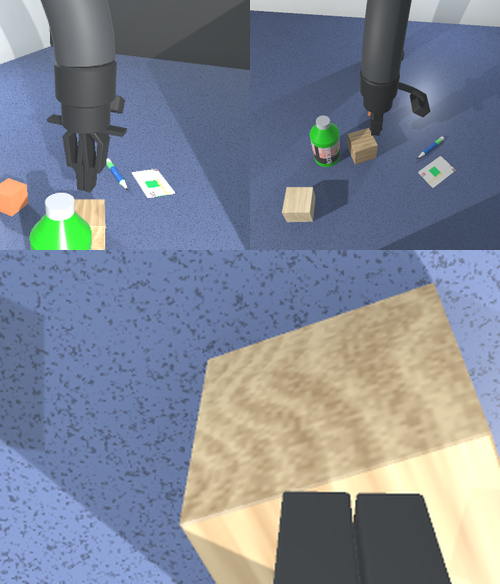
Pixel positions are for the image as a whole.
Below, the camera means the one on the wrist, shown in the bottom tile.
1. Measured only along the gripper's pointing direction, how far away from the fingertips is the block at pixel (357, 434)?
About 29 mm
2. teleop check: sideways distance from claw to the block at pixel (357, 434)?
4 mm to the right
